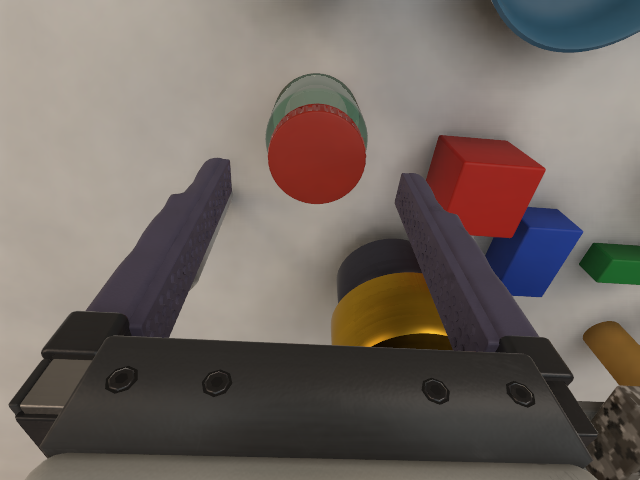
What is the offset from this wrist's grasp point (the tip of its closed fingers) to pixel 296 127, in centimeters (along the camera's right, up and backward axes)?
(-1.1, 3.4, -2.2)

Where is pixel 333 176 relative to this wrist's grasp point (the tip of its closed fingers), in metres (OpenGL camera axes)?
(0.010, 0.010, -0.039)

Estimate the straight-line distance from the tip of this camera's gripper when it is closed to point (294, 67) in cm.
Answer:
13.2

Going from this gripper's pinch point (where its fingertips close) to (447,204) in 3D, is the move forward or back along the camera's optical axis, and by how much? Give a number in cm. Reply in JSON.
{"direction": "forward", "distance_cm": 9.0}

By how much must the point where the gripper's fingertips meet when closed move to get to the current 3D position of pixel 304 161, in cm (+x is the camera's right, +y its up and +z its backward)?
(-0.7, 1.8, -3.3)

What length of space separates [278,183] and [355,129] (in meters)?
0.055

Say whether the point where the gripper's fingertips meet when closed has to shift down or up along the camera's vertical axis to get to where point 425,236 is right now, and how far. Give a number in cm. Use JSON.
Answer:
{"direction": "down", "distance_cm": 2.7}

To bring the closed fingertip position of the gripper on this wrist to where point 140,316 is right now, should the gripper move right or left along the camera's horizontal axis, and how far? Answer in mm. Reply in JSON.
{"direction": "left", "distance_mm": 40}

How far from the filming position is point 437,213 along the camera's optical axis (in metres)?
0.131

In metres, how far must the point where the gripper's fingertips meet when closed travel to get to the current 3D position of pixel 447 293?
0.086

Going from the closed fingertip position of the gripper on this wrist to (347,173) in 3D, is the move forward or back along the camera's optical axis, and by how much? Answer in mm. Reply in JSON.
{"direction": "forward", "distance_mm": 38}

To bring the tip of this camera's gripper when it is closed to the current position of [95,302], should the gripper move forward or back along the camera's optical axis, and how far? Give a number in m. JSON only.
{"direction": "back", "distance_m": 0.085}

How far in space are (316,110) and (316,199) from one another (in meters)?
0.053

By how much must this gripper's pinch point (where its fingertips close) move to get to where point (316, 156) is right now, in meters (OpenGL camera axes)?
(0.000, 0.020, -0.032)

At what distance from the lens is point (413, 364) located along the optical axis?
0.204 feet

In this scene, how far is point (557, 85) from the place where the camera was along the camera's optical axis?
0.858 ft

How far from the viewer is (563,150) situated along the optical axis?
0.957 ft

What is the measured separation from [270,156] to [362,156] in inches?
2.11

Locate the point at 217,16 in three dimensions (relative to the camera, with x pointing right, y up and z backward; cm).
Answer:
(-7.0, 15.3, -23.3)

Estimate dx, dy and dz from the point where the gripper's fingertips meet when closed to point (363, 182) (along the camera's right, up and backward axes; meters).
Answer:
(0.041, 0.023, -0.140)
